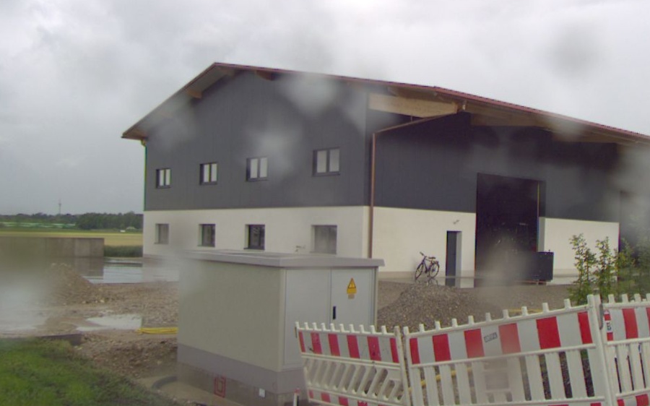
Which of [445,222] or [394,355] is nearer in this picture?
[394,355]

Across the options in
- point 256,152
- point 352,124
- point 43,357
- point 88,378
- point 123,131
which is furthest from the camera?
point 123,131

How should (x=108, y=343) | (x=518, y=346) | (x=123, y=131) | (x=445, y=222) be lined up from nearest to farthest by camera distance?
1. (x=518, y=346)
2. (x=108, y=343)
3. (x=445, y=222)
4. (x=123, y=131)

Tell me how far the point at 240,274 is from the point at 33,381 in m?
3.28

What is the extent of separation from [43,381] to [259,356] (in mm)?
2961

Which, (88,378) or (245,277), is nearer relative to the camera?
(88,378)

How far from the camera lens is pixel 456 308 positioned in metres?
16.0

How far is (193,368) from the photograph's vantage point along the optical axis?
12150 millimetres

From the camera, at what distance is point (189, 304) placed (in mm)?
12358

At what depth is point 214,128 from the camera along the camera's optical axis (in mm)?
40911

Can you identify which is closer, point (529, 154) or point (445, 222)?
point (445, 222)

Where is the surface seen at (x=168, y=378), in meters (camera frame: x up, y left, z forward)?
(-2.99, 2.75, 12.61)

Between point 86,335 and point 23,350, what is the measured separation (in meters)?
2.62

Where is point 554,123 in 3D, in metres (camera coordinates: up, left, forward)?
(3.75, -11.35, 35.41)

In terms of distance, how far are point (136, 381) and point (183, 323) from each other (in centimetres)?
131

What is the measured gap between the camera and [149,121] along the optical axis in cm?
4649

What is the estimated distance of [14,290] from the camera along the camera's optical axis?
64.3 feet

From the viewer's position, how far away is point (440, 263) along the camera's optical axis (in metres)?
33.6

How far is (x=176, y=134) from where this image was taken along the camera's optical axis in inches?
1756

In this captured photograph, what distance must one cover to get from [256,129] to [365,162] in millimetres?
8786

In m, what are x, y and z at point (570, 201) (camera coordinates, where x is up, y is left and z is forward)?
(0.09, -14.00, 40.53)

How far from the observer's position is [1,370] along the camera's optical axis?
977 cm

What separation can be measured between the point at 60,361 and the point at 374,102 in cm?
2180
